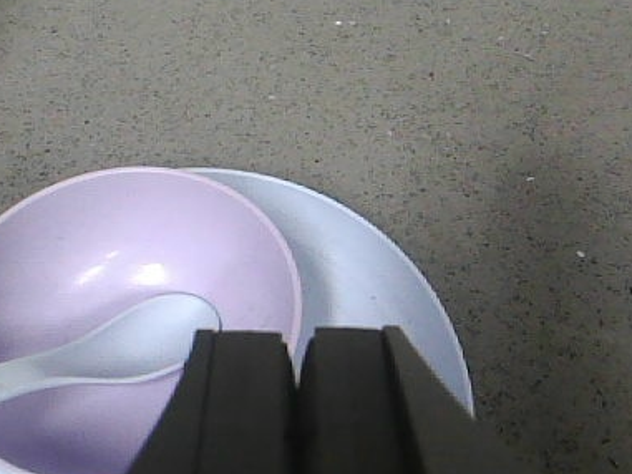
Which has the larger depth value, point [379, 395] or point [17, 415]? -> Point [17, 415]
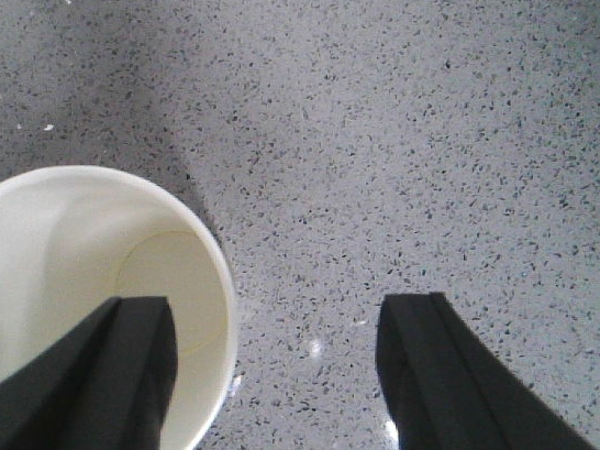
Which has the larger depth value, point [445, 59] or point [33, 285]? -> Point [445, 59]
